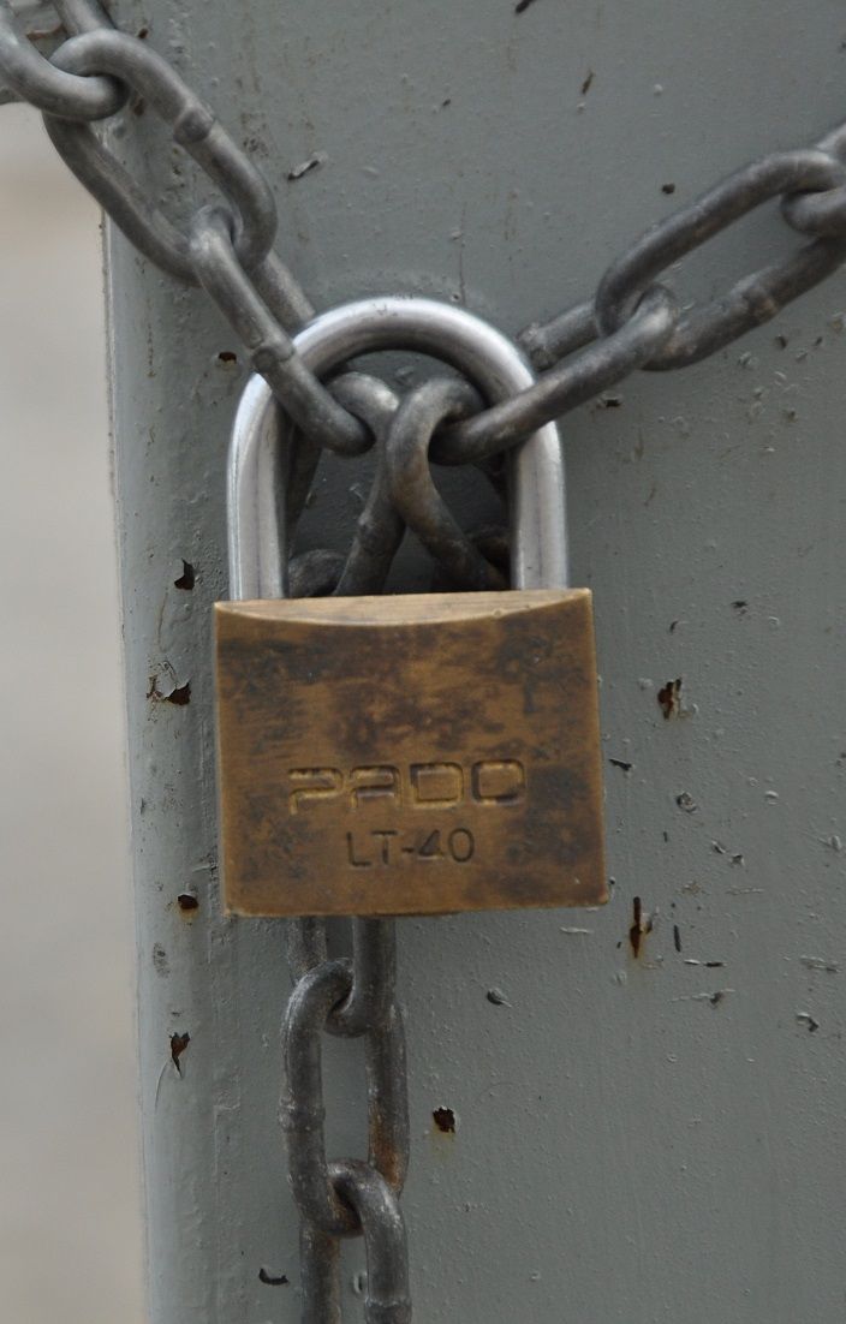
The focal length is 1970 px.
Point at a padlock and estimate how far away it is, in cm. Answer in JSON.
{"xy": [406, 685], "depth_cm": 20.5}
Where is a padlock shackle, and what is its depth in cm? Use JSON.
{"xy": [369, 338], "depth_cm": 21.0}
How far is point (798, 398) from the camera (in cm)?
22.9
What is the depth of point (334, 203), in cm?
22.5
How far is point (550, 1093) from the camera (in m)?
0.239
